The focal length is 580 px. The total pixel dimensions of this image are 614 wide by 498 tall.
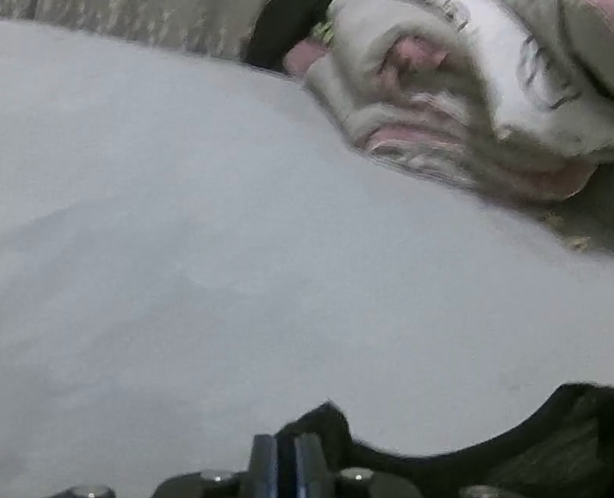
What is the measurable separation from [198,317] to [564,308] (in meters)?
0.462

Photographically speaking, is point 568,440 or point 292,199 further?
point 292,199

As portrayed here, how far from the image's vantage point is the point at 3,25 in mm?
1058

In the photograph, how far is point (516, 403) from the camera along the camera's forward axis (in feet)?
1.324

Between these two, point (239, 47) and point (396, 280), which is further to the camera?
point (239, 47)

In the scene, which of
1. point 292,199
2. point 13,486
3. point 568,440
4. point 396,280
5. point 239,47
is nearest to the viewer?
point 13,486

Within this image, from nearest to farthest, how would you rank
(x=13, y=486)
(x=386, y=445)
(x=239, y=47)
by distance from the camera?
(x=13, y=486)
(x=386, y=445)
(x=239, y=47)

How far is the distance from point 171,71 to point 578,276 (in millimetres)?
800

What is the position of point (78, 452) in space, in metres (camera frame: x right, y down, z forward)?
(-0.098, 0.086, 0.227)

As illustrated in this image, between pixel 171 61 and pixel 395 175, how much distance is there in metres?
0.581

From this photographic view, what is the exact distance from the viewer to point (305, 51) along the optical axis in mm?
1726

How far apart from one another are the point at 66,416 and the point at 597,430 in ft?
0.888

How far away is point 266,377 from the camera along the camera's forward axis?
327 millimetres

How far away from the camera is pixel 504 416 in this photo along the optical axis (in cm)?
37.9

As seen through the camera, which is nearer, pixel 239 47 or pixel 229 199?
pixel 229 199

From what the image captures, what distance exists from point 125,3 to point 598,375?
208.9 cm

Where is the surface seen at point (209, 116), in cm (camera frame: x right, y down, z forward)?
(-13.9, -19.5, 83.4)

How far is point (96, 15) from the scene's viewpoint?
2.004 meters

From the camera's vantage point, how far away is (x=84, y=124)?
2.035 feet

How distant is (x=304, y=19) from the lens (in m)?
1.772

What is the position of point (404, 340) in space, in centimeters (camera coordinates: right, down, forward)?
(7.3, 6.7, 43.0)

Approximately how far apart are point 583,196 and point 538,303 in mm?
573

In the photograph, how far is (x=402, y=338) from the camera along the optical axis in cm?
42.9
